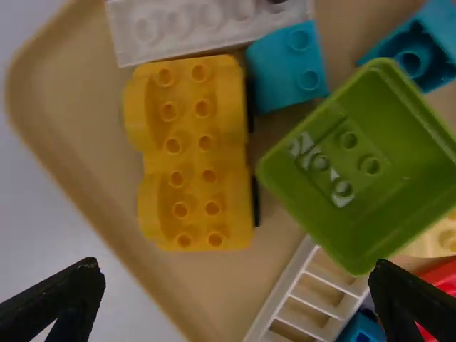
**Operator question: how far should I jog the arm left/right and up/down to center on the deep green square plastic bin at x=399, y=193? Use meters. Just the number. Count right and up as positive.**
[+0.074, +0.010]

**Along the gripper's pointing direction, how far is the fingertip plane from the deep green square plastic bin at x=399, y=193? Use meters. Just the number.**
0.037

